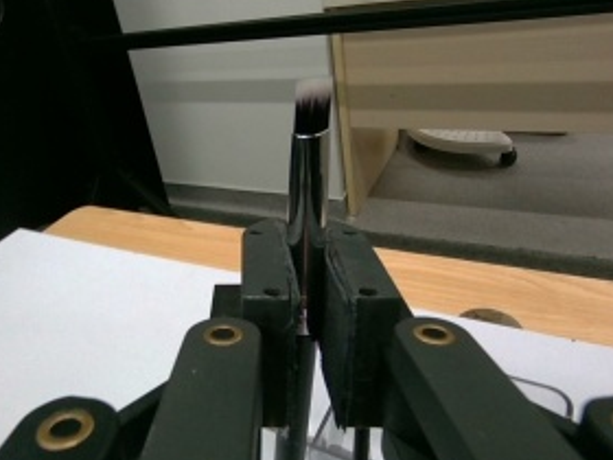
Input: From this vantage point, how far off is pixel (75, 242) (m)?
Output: ~0.534 meters
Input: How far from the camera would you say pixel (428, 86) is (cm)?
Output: ~134.0 centimeters
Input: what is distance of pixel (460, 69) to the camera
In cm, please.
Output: ~128.4 centimeters
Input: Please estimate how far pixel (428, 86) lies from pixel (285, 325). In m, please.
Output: ~1.366 meters
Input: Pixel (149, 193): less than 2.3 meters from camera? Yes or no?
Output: yes
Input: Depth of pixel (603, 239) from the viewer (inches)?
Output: ~54.5 inches
